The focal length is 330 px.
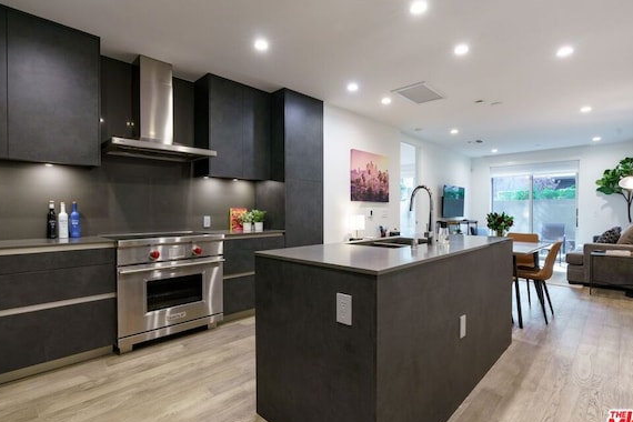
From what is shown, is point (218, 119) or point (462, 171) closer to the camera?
point (218, 119)

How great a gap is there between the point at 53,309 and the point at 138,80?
2.20 metres

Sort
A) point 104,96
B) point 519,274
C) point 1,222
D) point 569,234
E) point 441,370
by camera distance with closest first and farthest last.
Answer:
point 441,370 → point 1,222 → point 104,96 → point 519,274 → point 569,234

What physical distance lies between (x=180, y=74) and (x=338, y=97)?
2.01 metres

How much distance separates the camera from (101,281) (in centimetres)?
259

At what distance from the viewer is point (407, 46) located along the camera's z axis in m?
3.05

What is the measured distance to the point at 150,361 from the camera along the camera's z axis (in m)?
2.58

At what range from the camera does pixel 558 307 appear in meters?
4.27

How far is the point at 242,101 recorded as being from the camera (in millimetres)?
3920

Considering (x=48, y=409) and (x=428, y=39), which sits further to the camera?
(x=428, y=39)

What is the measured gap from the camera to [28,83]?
2.45 metres

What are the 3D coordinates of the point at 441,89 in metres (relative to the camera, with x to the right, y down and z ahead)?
(1.56, -1.53, 4.19)

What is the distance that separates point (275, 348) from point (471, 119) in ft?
17.3

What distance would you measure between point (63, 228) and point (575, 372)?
4299mm

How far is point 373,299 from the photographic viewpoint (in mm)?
1358

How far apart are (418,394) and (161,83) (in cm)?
345

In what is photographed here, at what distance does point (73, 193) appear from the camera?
2.97 metres

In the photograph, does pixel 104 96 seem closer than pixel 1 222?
No

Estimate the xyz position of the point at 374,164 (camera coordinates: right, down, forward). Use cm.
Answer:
(98, -79, 562)

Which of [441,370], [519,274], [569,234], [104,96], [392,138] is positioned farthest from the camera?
[569,234]

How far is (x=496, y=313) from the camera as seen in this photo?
267 centimetres

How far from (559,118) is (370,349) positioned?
5987 mm

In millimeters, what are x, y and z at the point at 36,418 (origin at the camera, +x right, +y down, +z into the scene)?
(-1646, 1214, 1853)
